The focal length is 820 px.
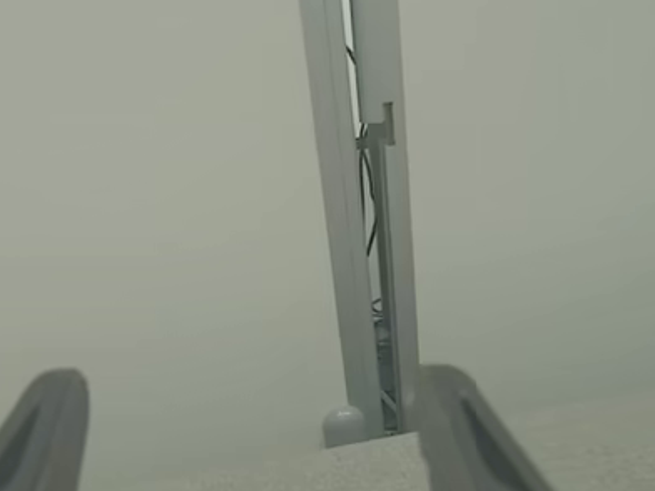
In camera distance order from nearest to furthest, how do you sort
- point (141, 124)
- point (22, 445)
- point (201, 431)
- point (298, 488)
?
1. point (22, 445)
2. point (298, 488)
3. point (141, 124)
4. point (201, 431)

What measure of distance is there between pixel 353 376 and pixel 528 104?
27.7cm

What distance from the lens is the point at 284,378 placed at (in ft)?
2.386

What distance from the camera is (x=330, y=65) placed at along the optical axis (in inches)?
26.34

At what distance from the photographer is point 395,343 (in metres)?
0.750

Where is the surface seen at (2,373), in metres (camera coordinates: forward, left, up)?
(0.681, 0.280, -0.110)

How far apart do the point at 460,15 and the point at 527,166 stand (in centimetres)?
13.8

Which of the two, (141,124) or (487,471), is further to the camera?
(141,124)

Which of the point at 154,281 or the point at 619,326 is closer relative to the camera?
the point at 154,281

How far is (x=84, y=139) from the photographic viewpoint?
2.122 feet

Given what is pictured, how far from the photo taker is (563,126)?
71.5 centimetres

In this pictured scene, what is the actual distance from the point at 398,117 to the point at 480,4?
107 millimetres

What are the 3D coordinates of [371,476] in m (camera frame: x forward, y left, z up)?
(0.417, -0.023, -0.120)

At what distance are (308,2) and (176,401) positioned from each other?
0.352 m

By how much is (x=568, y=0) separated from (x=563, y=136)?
10.7 centimetres

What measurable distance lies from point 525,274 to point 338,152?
204 mm

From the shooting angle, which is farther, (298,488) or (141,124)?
(141,124)

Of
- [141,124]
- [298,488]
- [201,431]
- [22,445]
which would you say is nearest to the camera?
[22,445]

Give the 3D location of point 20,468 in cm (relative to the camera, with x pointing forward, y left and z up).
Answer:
(8.3, 3.2, -2.4)

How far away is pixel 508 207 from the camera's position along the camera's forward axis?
0.727 metres

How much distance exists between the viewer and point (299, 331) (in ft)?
2.356

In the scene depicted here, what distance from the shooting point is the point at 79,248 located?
0.667 m

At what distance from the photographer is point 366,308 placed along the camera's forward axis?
0.729 metres
